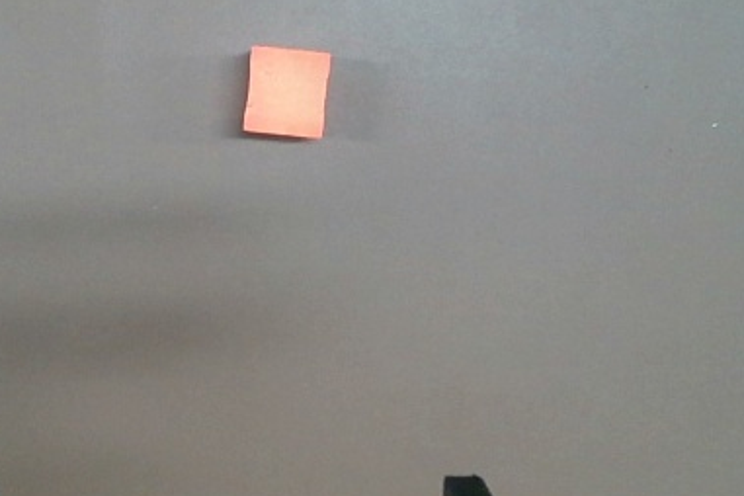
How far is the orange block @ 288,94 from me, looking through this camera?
~56.9 cm.
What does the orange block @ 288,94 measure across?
~6.2 cm.
